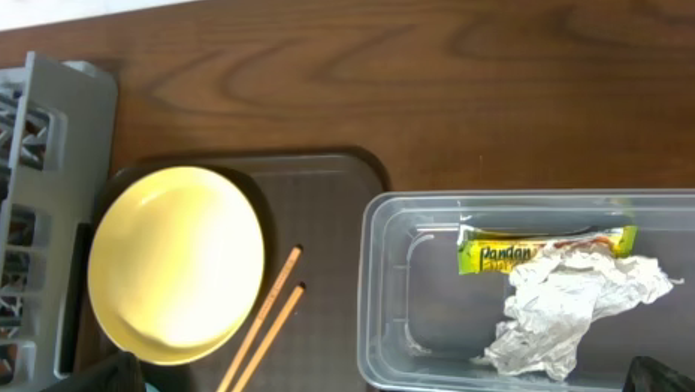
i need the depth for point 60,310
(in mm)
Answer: 470 mm
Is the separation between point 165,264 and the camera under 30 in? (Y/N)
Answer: Y
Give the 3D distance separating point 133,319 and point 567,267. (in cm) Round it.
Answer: 40 cm
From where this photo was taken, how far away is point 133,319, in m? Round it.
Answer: 0.48 m
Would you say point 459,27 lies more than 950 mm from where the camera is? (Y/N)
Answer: N
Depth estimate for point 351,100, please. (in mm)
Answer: 479 mm
